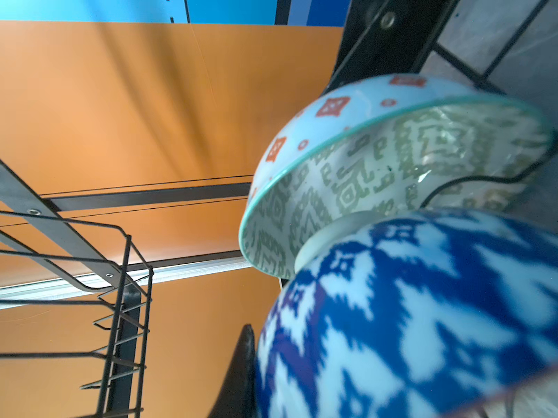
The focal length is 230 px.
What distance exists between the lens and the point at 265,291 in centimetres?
70.6

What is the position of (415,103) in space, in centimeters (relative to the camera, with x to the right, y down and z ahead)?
(3.4, -2.5, 6.0)

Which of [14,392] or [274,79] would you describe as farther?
[14,392]

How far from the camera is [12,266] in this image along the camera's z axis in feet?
1.525

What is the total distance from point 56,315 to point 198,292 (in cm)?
36.7

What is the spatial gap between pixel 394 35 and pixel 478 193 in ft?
0.254

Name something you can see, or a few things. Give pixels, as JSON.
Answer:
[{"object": "blue-white bowl", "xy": [445, 318]}]

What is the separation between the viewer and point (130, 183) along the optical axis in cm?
31.0

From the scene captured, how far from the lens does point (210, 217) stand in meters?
0.459

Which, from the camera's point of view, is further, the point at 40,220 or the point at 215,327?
the point at 215,327

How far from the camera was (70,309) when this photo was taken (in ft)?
1.987

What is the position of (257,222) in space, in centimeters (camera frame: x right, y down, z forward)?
(-1.1, 0.6, 11.2)

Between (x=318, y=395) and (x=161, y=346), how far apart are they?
2.328ft

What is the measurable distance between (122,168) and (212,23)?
203 millimetres

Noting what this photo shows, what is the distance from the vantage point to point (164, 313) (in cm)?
64.0

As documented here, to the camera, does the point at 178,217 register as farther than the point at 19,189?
Yes

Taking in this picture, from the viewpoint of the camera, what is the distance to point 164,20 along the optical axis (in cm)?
15.8

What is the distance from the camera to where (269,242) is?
12.7cm
